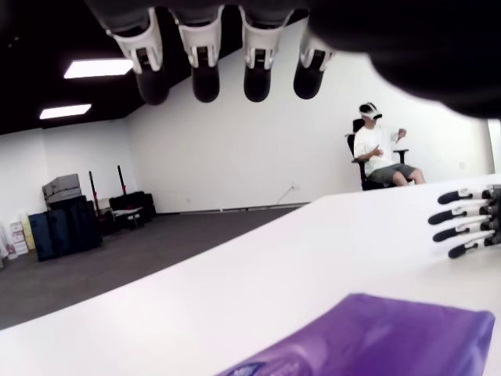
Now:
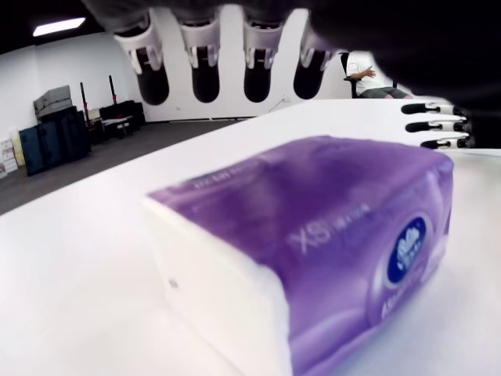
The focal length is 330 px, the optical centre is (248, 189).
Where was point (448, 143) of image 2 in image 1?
[476, 245]
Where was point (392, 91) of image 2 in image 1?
[400, 167]
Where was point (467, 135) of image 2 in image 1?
[494, 231]
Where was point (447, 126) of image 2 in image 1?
[475, 229]
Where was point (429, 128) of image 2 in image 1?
[458, 234]
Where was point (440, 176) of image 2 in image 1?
[487, 338]
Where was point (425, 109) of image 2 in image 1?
[454, 216]
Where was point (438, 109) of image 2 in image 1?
[466, 213]
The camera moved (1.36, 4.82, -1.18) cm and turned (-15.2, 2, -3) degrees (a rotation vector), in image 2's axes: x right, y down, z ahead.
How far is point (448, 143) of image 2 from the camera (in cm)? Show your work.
Same point in image 1: (476, 245)
Lens distortion: too large to triangulate
Depth by eye ≈ 30.3 cm
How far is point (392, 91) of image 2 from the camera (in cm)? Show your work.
Same point in image 1: (400, 167)
Lens distortion: too large to triangulate
Depth by eye ≈ 296.8 cm
